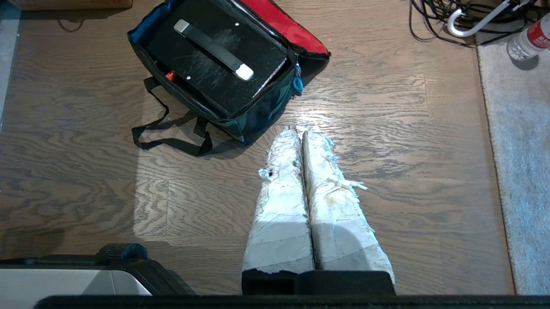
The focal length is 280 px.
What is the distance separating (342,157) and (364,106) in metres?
0.138

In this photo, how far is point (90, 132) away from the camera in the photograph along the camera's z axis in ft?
2.232

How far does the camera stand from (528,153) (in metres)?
0.640

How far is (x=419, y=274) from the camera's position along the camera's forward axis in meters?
0.598

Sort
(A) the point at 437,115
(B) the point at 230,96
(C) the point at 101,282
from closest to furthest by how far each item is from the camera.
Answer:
(C) the point at 101,282 < (B) the point at 230,96 < (A) the point at 437,115

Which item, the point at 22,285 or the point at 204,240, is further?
the point at 204,240

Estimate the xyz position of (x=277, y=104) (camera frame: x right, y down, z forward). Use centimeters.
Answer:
(0.3, -11.4, 59.2)

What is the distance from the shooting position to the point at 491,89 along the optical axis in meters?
0.663

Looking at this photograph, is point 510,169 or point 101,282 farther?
point 510,169

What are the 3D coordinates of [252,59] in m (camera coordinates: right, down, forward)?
(-0.048, -0.195, 0.547)

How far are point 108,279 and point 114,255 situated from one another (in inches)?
6.00

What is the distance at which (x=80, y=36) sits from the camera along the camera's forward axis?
28.61 inches

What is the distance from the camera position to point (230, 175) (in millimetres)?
651

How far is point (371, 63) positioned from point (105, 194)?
0.719m

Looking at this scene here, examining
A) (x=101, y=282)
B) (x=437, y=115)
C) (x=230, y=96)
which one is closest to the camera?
(x=101, y=282)

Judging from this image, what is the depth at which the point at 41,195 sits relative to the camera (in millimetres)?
658

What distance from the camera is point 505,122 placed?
0.651 meters

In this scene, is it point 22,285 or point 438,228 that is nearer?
point 22,285

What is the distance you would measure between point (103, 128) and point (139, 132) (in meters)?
0.093

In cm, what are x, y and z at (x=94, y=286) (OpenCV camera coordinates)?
(-24.7, 17.4, 37.6)

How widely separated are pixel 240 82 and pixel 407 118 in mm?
405

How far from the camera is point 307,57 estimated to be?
60.7 centimetres

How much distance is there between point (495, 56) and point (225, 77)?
659 millimetres
